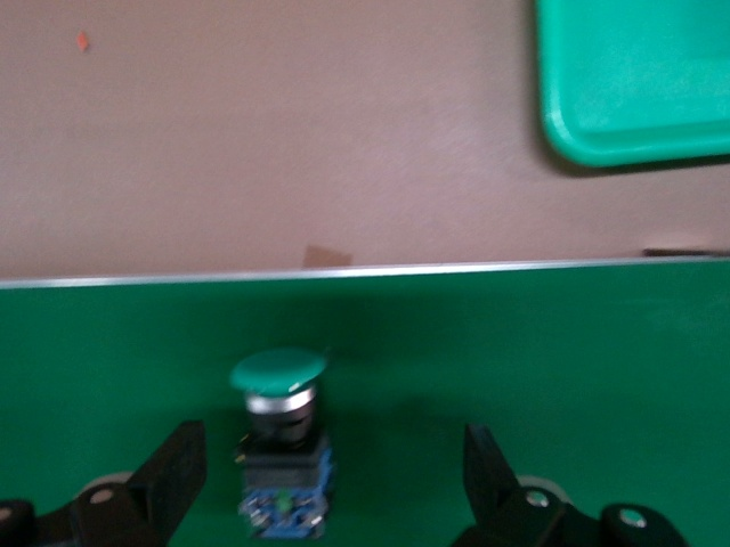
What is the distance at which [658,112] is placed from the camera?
24.9 cm

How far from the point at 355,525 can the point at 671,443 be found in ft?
0.485

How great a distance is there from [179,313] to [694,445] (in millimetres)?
239

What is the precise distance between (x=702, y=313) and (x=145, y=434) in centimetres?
26.1

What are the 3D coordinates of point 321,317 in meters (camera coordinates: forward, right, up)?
(0.201, -0.021, -0.019)

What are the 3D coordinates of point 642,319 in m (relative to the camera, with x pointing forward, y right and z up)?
(0.190, 0.119, -0.019)

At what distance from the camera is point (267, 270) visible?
278 mm

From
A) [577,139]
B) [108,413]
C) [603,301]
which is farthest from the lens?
[577,139]

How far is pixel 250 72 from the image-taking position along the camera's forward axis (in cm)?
26.8

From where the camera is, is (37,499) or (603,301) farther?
(37,499)

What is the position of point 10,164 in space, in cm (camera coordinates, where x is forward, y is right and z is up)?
(28.6, -23.3, 7.2)

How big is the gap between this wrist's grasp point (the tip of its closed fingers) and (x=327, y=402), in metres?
0.041

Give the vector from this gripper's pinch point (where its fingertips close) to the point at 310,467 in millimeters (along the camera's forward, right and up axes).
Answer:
(23, -13, -22)

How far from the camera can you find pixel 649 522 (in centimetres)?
9.4

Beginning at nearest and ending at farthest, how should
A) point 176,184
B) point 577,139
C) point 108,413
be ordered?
1. point 108,413
2. point 577,139
3. point 176,184

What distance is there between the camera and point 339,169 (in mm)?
269

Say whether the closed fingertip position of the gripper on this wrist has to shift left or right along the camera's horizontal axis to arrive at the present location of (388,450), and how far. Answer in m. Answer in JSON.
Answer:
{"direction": "right", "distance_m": 0.020}

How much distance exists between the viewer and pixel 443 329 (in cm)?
19.7

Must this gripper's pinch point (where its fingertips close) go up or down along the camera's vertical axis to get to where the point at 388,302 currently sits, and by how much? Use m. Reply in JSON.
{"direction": "up", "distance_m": 0.048}

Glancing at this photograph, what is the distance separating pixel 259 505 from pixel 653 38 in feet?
1.047

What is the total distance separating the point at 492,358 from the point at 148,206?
228 millimetres

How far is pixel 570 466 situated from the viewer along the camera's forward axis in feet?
0.648

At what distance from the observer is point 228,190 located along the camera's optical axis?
276mm

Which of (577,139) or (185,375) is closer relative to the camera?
(185,375)

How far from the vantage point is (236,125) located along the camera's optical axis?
0.272m

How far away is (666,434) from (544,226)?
0.405 feet

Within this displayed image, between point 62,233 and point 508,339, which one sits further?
point 62,233
